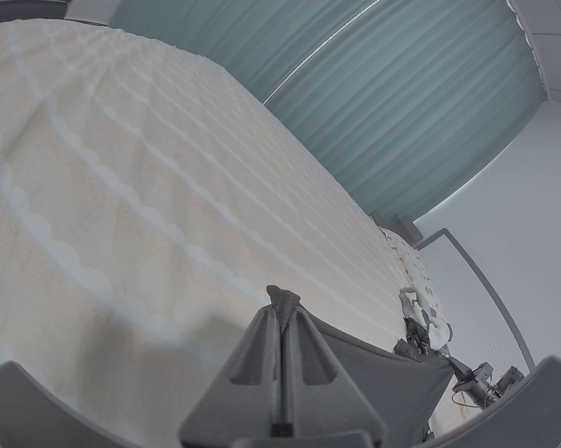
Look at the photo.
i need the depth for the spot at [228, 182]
28.7cm
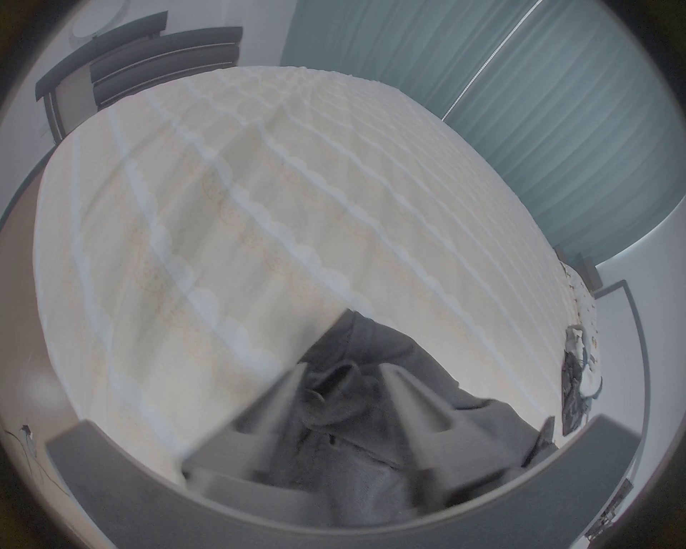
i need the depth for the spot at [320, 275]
14.4cm
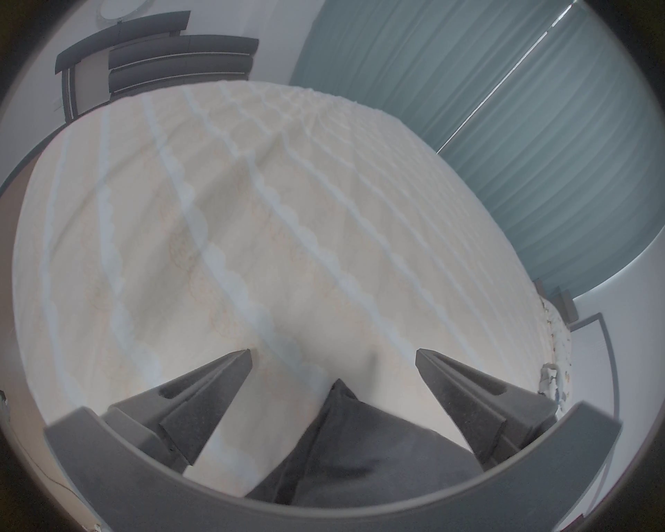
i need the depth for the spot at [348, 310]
15.1cm
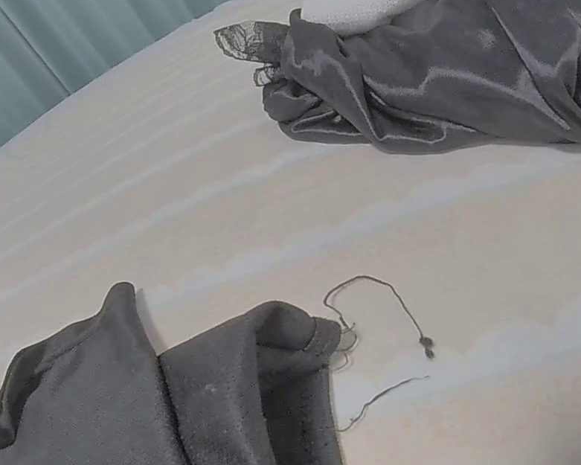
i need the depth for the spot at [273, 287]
16.4cm
